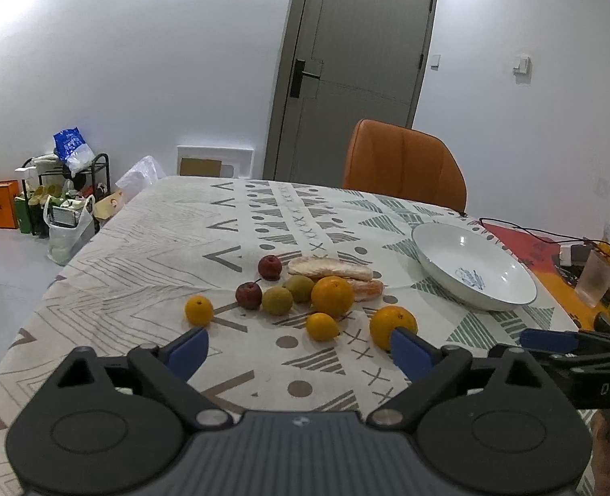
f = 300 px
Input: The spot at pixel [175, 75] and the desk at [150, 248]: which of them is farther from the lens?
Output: spot at pixel [175, 75]
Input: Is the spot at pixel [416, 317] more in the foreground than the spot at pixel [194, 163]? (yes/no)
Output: yes
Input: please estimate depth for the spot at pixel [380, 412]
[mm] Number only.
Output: 60
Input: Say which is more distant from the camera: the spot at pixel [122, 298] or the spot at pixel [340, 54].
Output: spot at pixel [340, 54]
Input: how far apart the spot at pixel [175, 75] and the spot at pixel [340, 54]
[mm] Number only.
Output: 951
